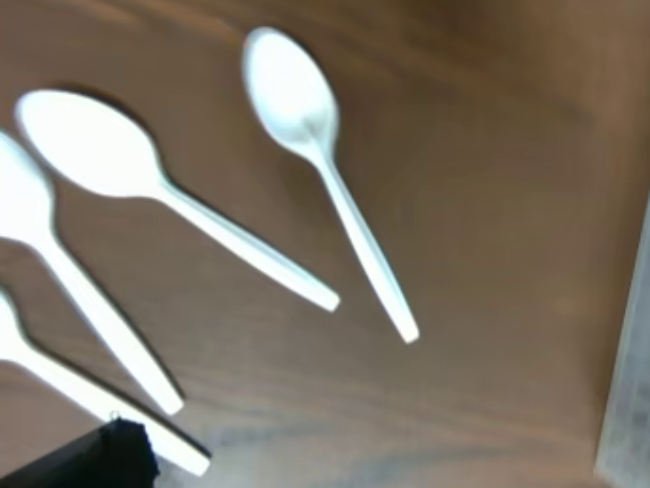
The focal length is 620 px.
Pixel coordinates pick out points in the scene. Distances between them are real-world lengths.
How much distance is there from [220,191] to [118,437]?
0.765 feet

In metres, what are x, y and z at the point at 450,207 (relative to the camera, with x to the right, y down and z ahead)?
(0.067, -0.020, 0.320)

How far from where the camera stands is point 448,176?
0.321m

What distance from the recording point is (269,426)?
313 millimetres

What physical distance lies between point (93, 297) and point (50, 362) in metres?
0.035

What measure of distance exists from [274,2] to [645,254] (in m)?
0.237

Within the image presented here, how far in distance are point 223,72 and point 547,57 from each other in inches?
6.85

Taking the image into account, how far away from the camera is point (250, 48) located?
1.056ft

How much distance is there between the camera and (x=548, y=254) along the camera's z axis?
320 mm

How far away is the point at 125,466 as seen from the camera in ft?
0.312

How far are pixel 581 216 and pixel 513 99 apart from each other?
7.5cm

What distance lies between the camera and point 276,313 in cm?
31.6

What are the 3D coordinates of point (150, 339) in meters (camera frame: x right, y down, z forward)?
(-0.082, 0.046, 0.315)

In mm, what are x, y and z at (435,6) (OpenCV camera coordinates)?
(60, -129, 327)

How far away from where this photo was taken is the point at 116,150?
1.041 feet

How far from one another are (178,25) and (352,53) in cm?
8.8

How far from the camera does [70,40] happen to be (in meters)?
0.323

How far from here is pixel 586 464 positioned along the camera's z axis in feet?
1.026
